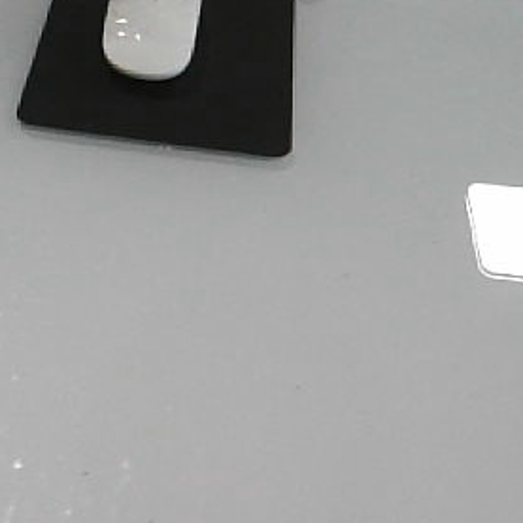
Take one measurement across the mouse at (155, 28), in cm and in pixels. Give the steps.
Real size ≈ 5.8 cm
Edges: (104, 20), (195, 35)
Apparent size = sqrt((195 - 104)^2 + (35 - 20)^2) = 92 px
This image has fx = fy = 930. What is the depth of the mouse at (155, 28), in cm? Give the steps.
Distance from the camera = focal length * real size / apparent size = 930 * 5.8 / 92 = 58.6 cm
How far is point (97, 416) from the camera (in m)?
0.422
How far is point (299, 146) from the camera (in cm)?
55.6
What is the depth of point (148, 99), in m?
0.566
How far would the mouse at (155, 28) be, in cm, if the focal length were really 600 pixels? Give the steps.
Distance from the camera = focal length * real size / apparent size = 600 * 5.8 / 92 = 37.8 cm
